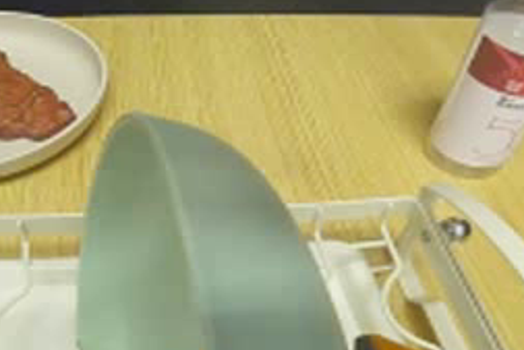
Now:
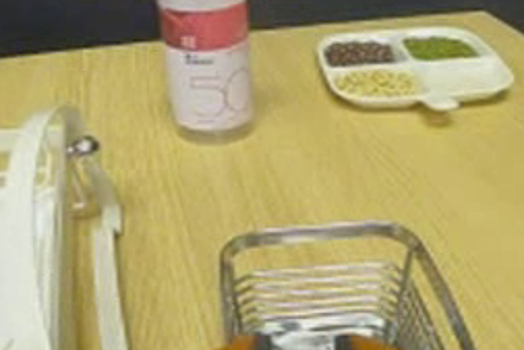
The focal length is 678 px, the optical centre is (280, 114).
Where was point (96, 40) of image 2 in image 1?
[271, 4]
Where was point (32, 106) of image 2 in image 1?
[233, 97]
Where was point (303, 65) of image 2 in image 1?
hidden
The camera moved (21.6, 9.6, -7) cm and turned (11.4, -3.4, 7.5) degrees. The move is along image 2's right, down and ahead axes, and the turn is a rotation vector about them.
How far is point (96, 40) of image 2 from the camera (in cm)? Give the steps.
In image 1: (271, 4)
Lens distortion: too large to triangulate
Depth: about 71.9 cm
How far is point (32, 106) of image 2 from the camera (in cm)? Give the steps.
In image 1: (233, 97)
Lens distortion: too large to triangulate
Depth: about 56.6 cm
